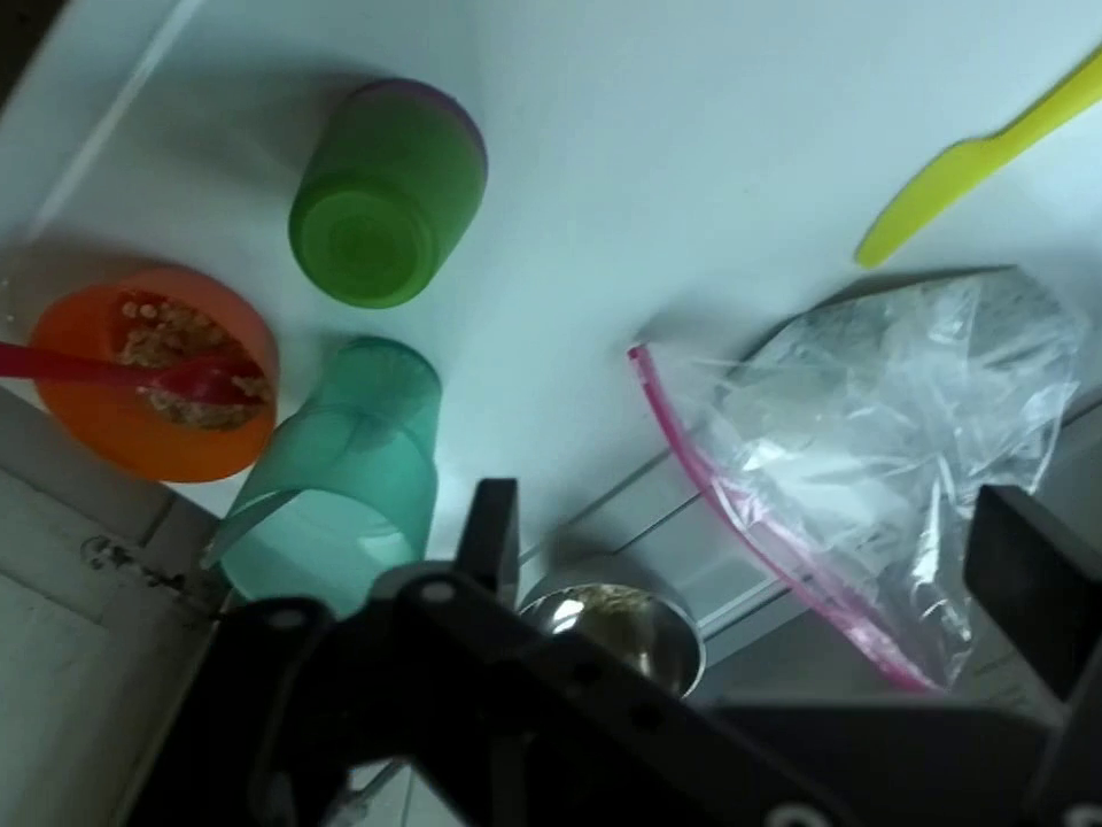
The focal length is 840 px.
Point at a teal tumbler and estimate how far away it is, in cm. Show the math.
Position in the image: (364, 420)
Edges: (271, 440), (428, 532)
Apparent span = √((428 − 271)² + (532 − 440)²) = 182 px
Physical span ≈ 8.4 cm
Depth = focal length × physical span ÷ apparent span = 840 × 8.4 ÷ 182 = 38.8 cm
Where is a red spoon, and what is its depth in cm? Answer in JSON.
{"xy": [201, 377], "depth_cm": 44.0}
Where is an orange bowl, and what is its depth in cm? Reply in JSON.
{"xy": [165, 451], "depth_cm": 46.2}
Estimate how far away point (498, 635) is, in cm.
10.3
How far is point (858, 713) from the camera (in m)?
0.10
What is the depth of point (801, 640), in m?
0.54
